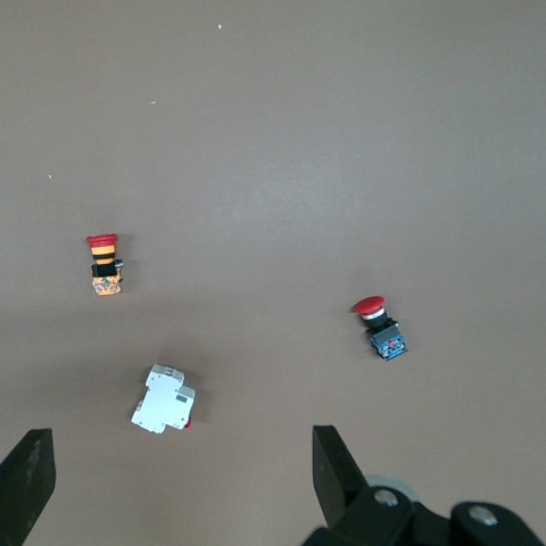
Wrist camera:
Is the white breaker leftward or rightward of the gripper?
left
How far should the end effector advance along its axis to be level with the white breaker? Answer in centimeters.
38.6 cm
